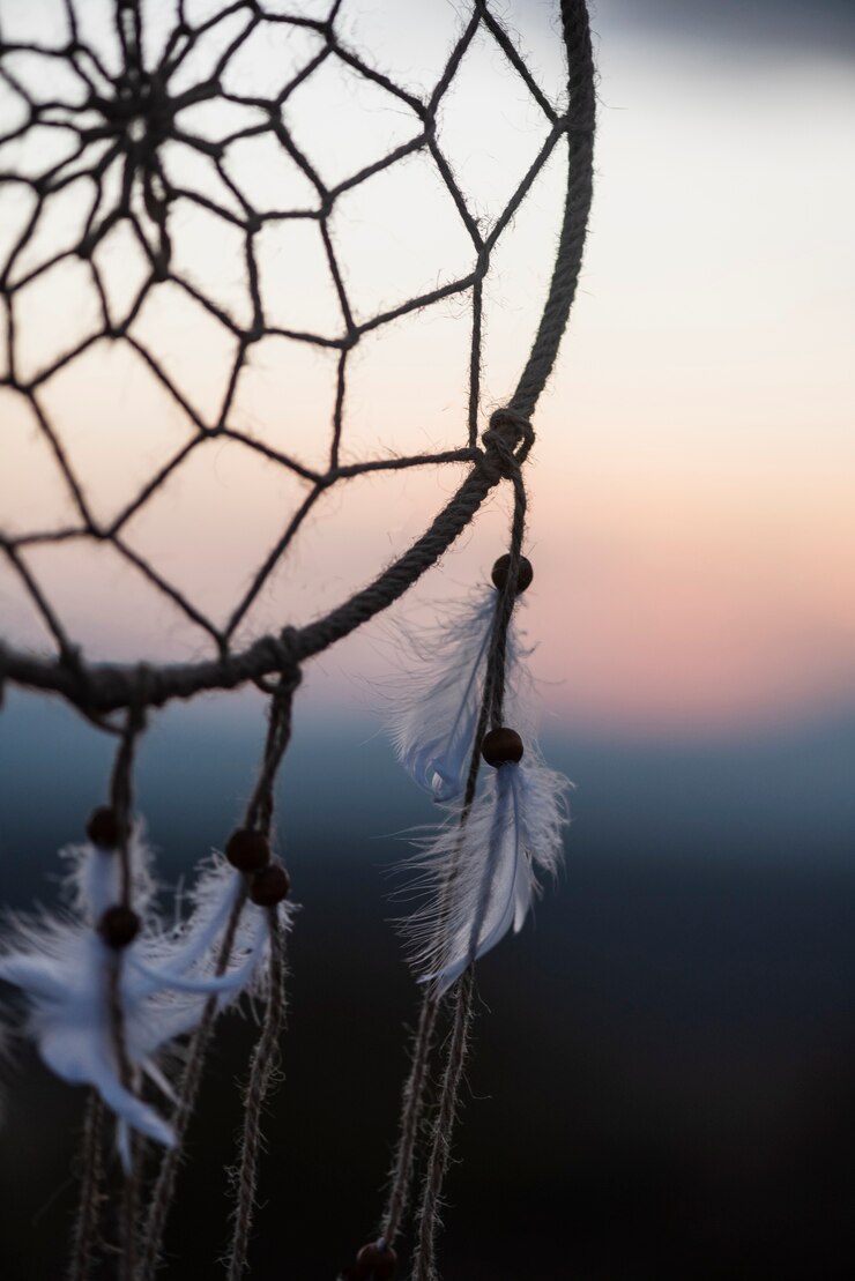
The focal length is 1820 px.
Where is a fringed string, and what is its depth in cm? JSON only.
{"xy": [465, 987], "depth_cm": 40.7}
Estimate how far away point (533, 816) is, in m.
0.409
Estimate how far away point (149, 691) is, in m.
0.336
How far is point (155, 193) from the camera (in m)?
0.360
